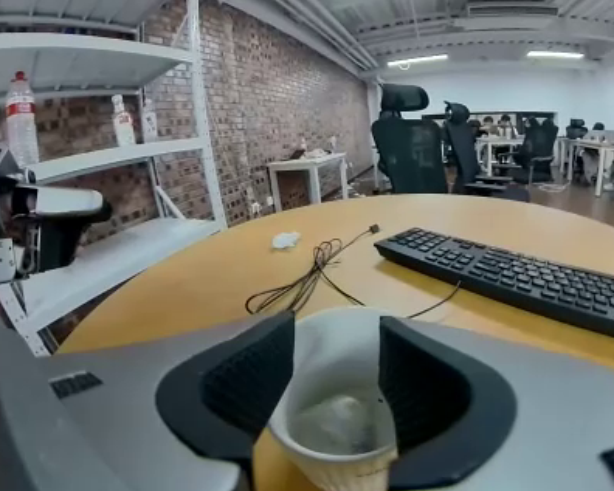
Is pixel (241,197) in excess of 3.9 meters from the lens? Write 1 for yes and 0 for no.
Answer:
0
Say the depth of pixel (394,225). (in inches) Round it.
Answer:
19 inches
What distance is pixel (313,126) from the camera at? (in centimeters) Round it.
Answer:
293 centimeters
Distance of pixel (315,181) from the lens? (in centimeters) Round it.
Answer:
210 centimeters
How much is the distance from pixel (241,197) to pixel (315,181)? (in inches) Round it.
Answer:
27 inches
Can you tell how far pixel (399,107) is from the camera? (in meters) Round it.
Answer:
1.04 meters
